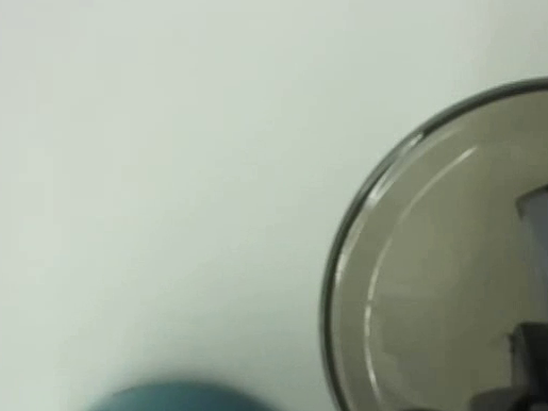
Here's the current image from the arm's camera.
| closer to viewer the point at (242, 335) vs the point at (405, 281) | the point at (405, 281) |
| measured depth of the point at (113, 225) | 29.2cm |
| Euclidean distance the point at (286, 137) to the point at (242, 335) | 7.2cm |
| the point at (491, 67) depth estimate | 26.1cm |
| camera depth of the point at (418, 86) | 26.6cm |
